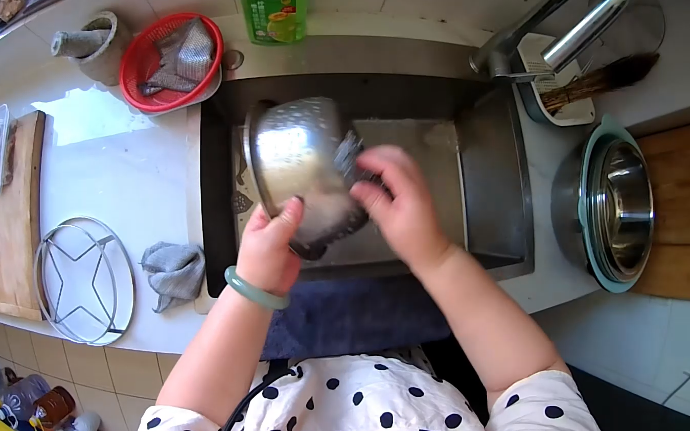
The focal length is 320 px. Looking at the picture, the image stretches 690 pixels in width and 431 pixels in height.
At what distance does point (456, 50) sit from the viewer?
1.773 ft

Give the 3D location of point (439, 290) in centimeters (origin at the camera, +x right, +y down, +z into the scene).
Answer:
(9.4, 7.3, 29.4)

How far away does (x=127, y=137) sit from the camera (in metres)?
0.412

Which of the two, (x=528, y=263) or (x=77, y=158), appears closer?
(x=77, y=158)

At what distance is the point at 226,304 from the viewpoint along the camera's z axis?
0.943ft

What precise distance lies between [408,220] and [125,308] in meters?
0.436

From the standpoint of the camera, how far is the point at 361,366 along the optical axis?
0.340 m

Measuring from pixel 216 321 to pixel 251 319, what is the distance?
3.7 cm

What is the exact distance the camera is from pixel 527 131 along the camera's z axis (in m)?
0.514

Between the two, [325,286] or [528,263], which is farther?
[528,263]

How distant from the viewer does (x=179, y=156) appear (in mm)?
418

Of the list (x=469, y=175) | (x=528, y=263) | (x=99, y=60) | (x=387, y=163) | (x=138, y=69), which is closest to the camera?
(x=387, y=163)

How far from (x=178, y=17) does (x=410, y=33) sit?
1.321 ft

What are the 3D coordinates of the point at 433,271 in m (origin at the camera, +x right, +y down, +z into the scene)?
(0.086, 0.054, 0.293)

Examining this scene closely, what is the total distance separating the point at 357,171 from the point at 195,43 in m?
0.318

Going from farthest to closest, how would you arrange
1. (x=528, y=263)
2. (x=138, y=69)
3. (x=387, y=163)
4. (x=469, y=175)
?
(x=469, y=175), (x=528, y=263), (x=138, y=69), (x=387, y=163)

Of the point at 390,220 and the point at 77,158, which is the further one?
the point at 77,158

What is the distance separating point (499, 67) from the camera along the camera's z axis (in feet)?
1.417

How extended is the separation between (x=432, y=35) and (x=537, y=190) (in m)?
0.349

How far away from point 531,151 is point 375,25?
1.216 ft

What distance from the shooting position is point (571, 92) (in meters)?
0.436

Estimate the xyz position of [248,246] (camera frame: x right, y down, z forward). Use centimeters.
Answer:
(-9.3, 3.0, 29.4)

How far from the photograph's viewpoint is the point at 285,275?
1.027 ft
